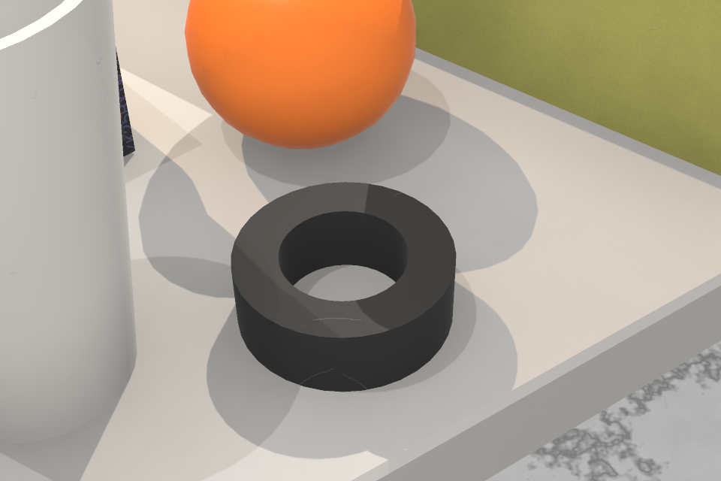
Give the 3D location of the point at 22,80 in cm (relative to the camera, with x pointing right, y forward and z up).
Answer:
(-5.7, 19.3, 2.7)

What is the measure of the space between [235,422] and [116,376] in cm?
3.0

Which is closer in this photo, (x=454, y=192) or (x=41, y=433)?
(x=41, y=433)

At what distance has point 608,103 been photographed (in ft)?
1.118

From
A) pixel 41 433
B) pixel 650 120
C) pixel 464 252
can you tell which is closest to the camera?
pixel 41 433

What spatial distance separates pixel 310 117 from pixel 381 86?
22 mm

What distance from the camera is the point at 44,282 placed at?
22.8cm

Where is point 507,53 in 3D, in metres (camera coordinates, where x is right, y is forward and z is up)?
(0.046, 0.356, 0.058)

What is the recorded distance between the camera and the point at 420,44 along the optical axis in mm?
378

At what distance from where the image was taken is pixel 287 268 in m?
0.291

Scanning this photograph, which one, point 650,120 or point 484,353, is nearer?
point 484,353

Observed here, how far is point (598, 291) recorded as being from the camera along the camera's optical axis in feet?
0.970

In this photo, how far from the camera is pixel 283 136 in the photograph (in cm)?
31.7

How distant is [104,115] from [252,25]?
0.088 metres

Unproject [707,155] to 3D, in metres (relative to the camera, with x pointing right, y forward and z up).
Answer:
(0.100, 0.328, 0.024)

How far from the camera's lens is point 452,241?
282 millimetres

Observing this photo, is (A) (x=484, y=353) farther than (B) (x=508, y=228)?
No

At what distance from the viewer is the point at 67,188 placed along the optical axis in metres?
0.217

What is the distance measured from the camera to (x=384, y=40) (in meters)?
0.307

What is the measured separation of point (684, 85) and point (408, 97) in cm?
8.5

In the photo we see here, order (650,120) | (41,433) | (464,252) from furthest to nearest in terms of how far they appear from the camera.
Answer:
(650,120), (464,252), (41,433)

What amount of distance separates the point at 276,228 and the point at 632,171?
11.1cm

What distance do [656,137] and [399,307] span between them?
0.376 ft
